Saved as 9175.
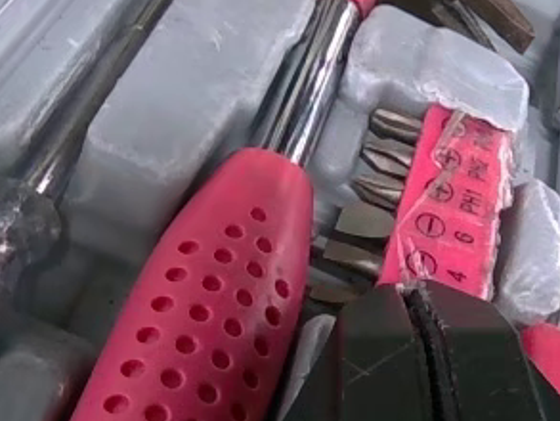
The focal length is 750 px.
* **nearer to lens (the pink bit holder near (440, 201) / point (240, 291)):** point (240, 291)
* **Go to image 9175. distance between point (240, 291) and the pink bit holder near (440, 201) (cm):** 4.1
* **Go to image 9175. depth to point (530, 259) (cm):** 12.2
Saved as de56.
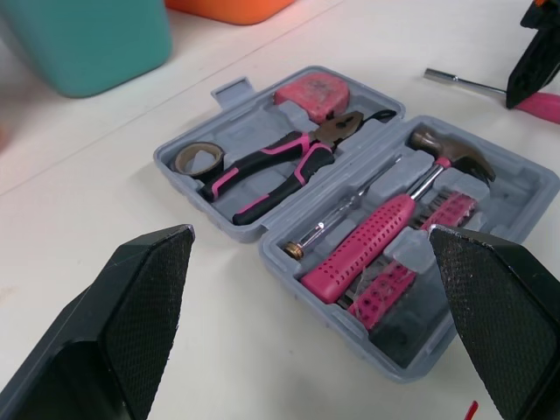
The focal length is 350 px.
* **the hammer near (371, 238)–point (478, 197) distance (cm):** 8.7
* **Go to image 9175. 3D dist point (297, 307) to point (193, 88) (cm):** 3.7
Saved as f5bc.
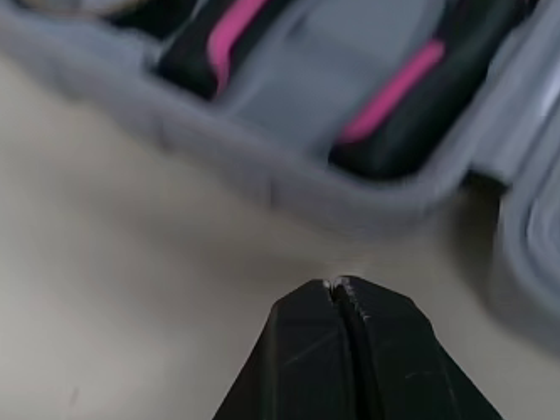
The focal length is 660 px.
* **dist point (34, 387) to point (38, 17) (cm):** 7.4
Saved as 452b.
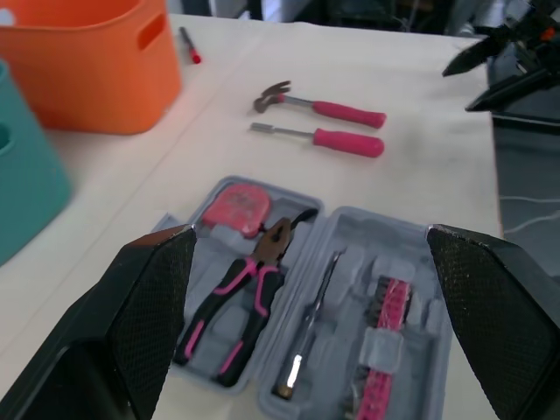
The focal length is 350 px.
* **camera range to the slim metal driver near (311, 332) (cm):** 26.9
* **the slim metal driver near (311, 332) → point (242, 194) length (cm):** 15.3
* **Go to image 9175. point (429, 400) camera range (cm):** 6.9
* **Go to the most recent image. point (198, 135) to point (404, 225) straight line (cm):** 28.9
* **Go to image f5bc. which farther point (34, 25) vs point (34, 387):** point (34, 25)
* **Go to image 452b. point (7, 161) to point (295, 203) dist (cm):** 26.7
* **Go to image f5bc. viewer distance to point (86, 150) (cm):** 13.4
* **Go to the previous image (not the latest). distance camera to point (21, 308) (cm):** 11.7
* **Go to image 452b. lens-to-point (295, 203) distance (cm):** 35.2
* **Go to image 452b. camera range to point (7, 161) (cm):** 30.4
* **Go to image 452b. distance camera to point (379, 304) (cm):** 27.8
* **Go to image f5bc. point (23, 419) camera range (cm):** 10.7
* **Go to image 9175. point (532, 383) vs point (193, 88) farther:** point (193, 88)
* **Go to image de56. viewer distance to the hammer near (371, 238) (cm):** 22.2
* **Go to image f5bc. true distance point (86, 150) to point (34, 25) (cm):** 2.6
